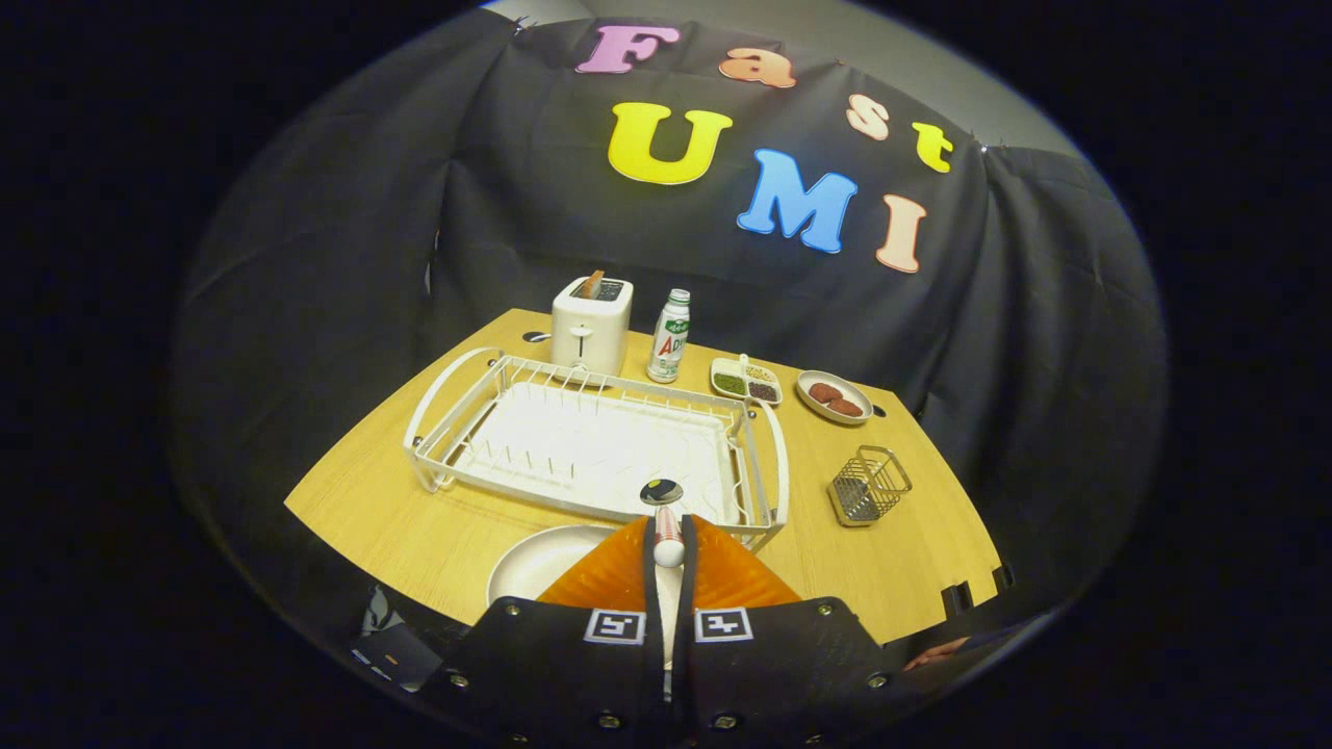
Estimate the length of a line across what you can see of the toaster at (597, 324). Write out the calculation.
Actual span: about 12.6 cm
Endpoints: (551, 318), (628, 329)
Span in pixels = sqrt((628 - 551)^2 + (329 - 318)^2) = 78 px
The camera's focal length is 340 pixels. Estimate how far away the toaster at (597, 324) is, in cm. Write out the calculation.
Distance from the camera = focal length * actual span / span in pixels = 340 * 12.6 / 78 = 54.9 cm
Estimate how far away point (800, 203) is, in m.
0.793
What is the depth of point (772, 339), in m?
0.992
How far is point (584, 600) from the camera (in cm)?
7.5
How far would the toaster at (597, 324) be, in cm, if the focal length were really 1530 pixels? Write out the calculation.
Distance from the camera = focal length * actual span / span in pixels = 1530 * 12.6 / 78 = 247.2 cm
